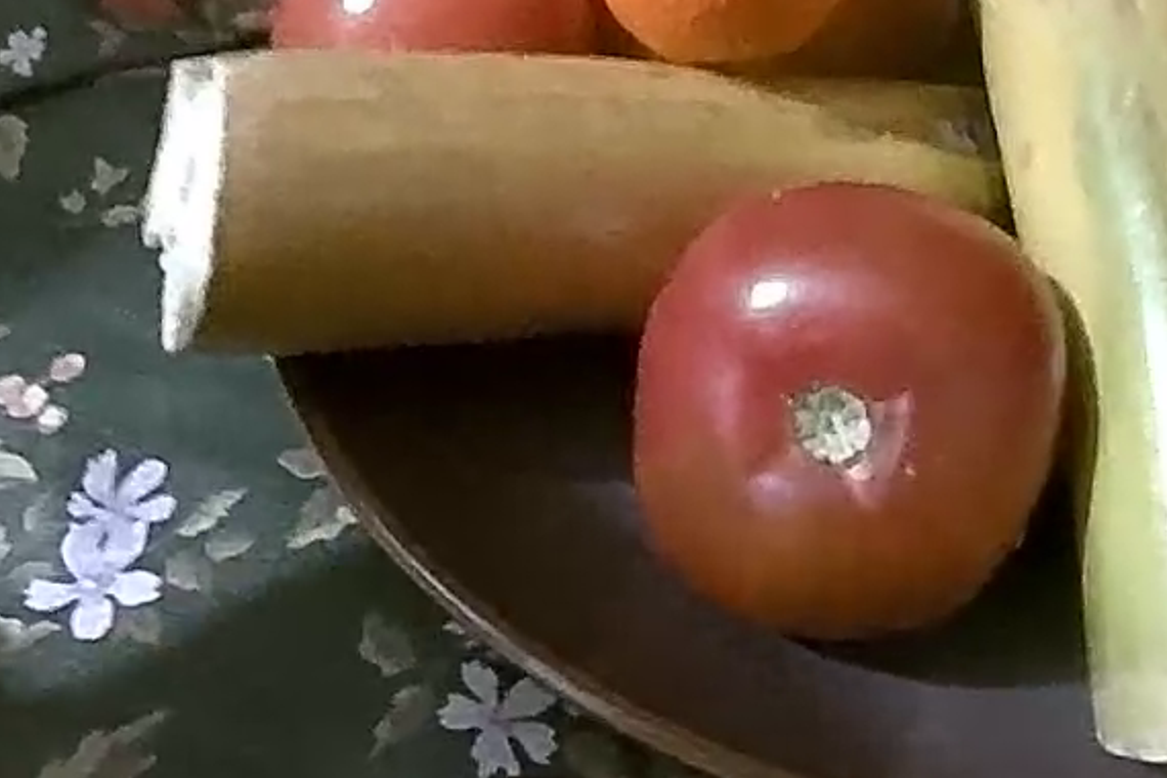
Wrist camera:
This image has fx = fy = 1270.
<question>With the tomato at 846,359 as reference, answer right or left: where is the brown plate at 482,459 in the image?</question>
<answer>left</answer>
<question>Is the tomato at 846,359 narrow enough for a 2.8 centimeters grip? Answer yes or no.</question>
<answer>no</answer>
